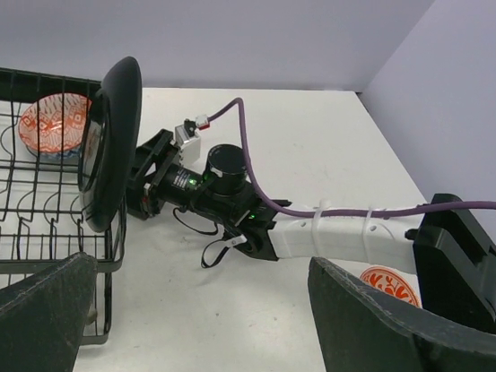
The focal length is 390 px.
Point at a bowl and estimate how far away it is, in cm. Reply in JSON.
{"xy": [49, 130], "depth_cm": 57.4}
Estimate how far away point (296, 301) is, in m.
0.628
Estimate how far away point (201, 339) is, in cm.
54.9
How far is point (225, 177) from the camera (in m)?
0.480
